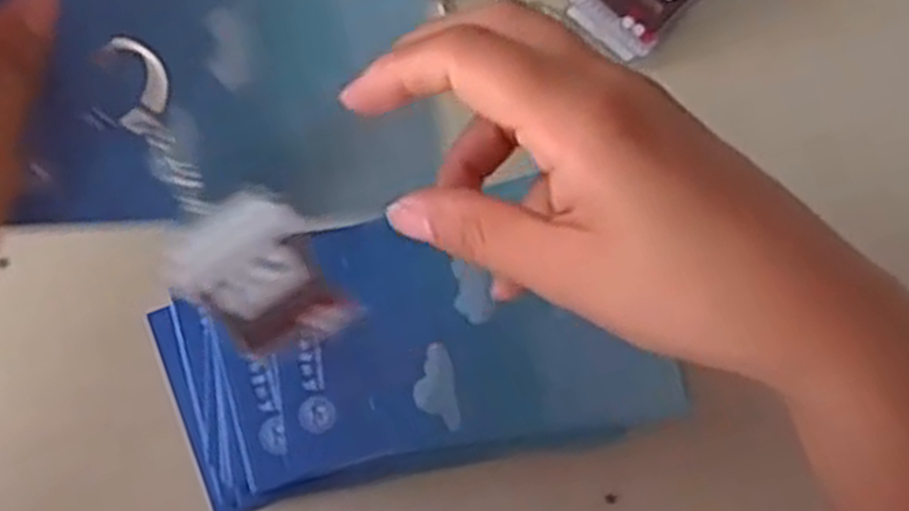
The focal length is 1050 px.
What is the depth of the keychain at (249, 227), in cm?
30.4
